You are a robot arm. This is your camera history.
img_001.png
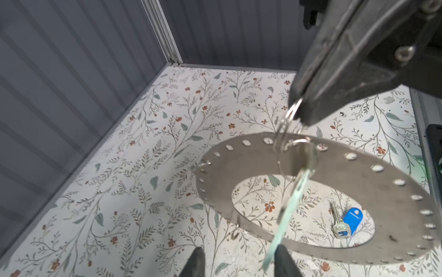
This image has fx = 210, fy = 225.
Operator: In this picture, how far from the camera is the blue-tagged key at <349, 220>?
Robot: 31.5 cm.
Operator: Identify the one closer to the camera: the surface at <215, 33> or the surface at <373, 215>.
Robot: The surface at <373, 215>.
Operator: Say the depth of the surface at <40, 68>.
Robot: 47.0 cm.
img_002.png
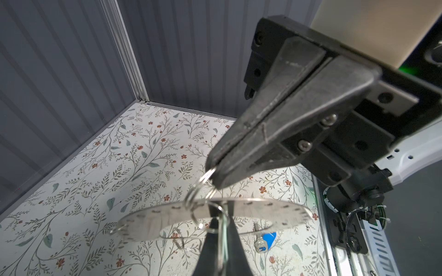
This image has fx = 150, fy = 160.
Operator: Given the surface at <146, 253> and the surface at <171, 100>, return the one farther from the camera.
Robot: The surface at <171, 100>.
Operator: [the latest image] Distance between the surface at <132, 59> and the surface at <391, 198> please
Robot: 95.2 cm.
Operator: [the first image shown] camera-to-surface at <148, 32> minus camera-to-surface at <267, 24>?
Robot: 12.2 cm.
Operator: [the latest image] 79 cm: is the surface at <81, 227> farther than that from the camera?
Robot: No.
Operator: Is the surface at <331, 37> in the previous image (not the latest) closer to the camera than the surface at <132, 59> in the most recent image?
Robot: Yes.
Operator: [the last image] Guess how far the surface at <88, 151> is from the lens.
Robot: 48.9 cm.
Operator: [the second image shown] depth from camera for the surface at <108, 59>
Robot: 56.3 cm.
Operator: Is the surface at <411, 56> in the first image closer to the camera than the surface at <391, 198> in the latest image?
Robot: Yes.
